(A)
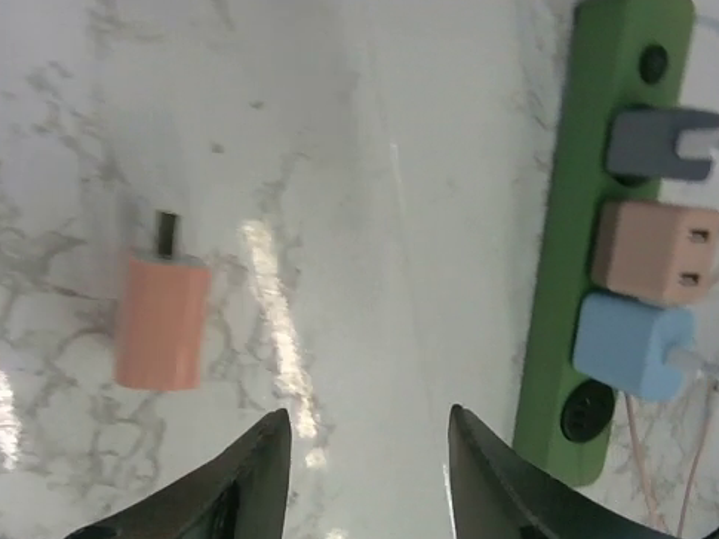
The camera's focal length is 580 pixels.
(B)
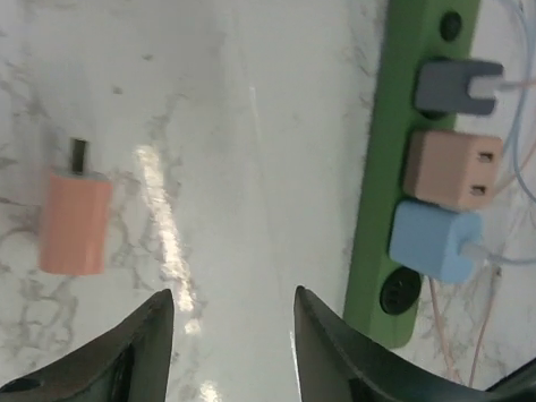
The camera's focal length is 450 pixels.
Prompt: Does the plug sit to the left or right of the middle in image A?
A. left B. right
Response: B

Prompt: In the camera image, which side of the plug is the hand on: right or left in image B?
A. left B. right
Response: A

